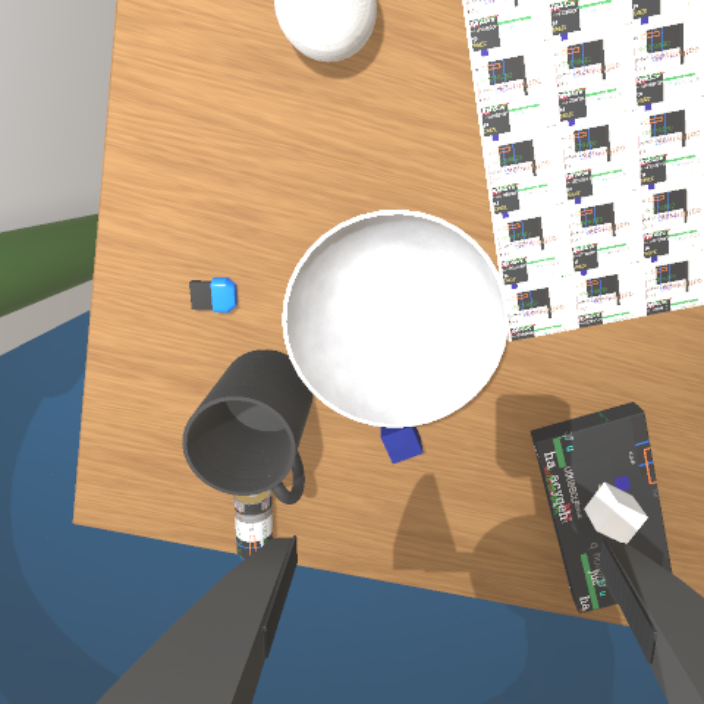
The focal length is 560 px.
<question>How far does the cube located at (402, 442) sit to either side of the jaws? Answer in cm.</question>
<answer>1.6 centimetres to the left</answer>
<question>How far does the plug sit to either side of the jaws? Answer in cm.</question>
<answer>16.6 centimetres to the left</answer>
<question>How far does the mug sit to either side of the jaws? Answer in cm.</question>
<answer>15.1 centimetres to the left</answer>
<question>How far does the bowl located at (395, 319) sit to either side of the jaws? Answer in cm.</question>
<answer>2.2 centimetres to the left</answer>
